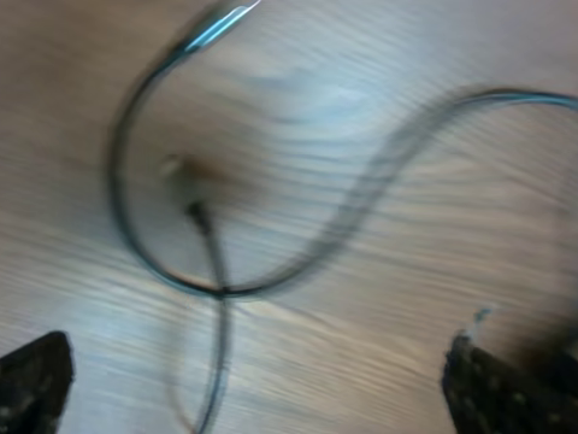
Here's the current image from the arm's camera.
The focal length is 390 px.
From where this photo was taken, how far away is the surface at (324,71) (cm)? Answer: 19.1 cm
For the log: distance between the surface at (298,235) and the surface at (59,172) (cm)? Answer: 12.7 cm
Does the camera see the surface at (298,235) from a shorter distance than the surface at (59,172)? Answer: No
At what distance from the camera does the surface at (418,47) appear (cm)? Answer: 19.5 cm
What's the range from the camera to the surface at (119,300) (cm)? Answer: 21.5 cm
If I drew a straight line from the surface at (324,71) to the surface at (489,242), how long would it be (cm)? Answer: 14.5 cm
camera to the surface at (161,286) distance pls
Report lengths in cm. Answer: 21.6 cm
